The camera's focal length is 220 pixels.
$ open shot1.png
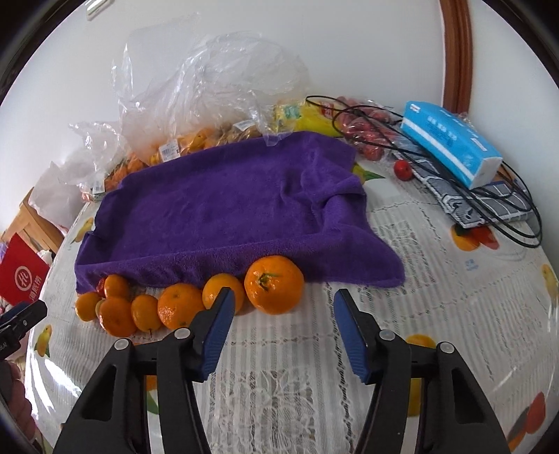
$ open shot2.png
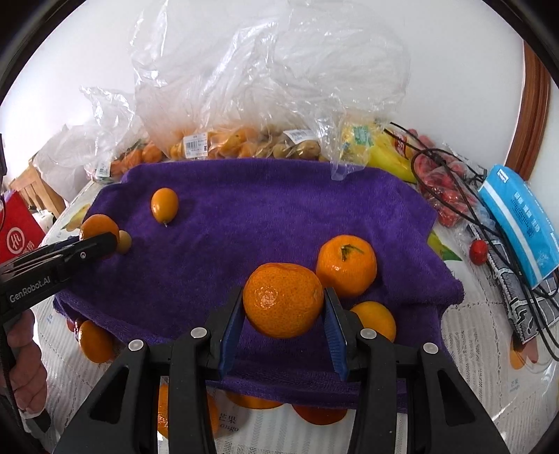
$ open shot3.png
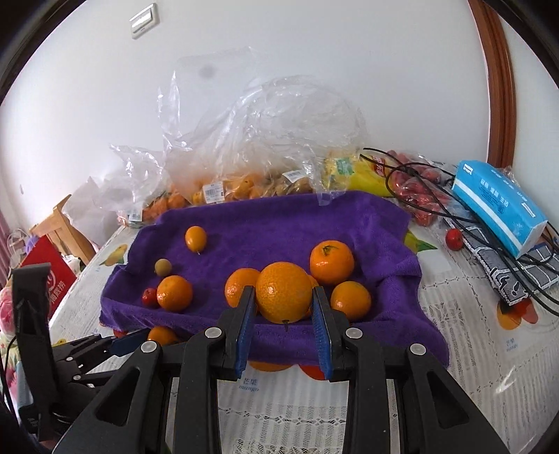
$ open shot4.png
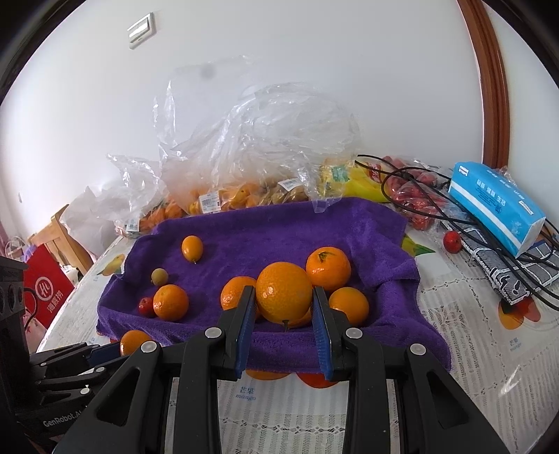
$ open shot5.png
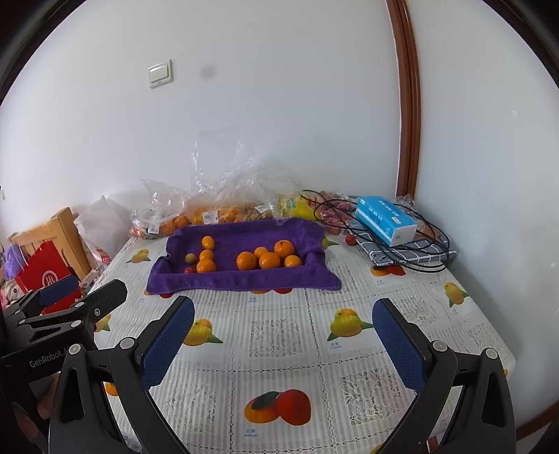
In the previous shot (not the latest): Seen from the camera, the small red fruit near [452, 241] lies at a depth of 20.3 centimetres.
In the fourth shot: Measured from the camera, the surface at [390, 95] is 32.9 centimetres away.
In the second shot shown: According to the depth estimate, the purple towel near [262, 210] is 22.0 centimetres from the camera.
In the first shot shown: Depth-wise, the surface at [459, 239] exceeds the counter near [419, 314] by 3.1 centimetres.
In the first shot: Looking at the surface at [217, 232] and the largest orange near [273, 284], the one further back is the surface at [217, 232].
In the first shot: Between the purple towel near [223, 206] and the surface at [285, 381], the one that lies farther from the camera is the purple towel near [223, 206].
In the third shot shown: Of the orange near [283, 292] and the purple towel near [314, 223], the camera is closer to the orange.
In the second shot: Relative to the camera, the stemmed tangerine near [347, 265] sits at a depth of 13.0 centimetres.
